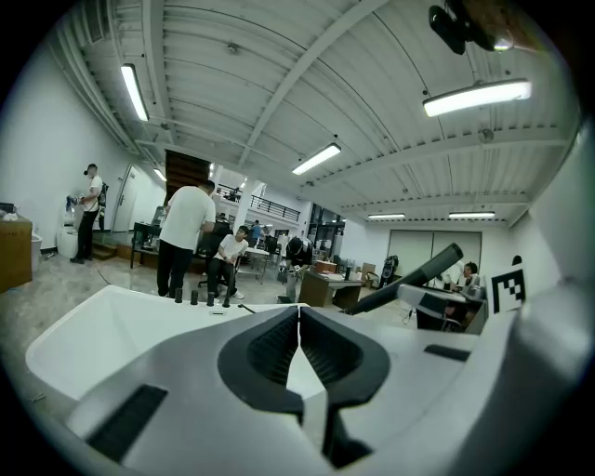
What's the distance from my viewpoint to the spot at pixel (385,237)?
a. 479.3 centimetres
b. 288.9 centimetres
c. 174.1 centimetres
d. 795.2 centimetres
a.
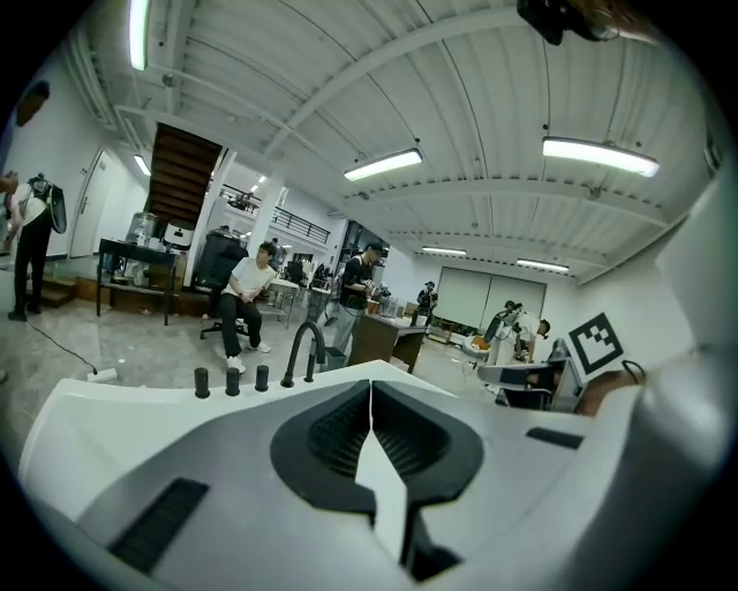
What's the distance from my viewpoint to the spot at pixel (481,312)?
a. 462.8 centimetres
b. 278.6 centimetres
a.
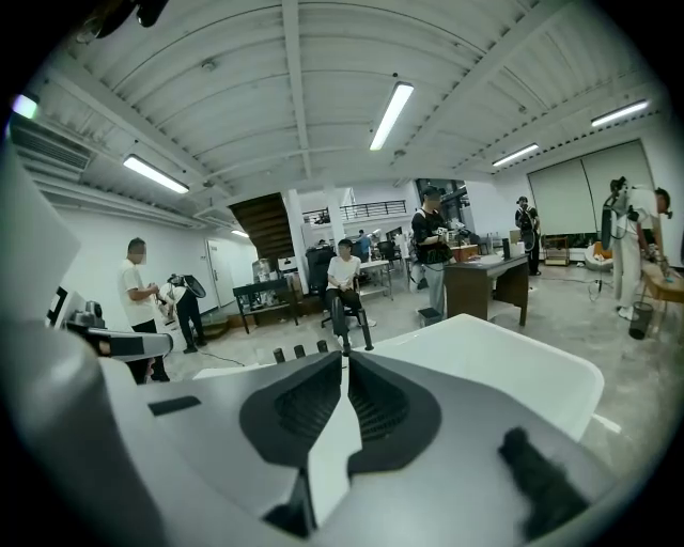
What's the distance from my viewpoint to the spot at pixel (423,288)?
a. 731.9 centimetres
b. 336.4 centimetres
b.
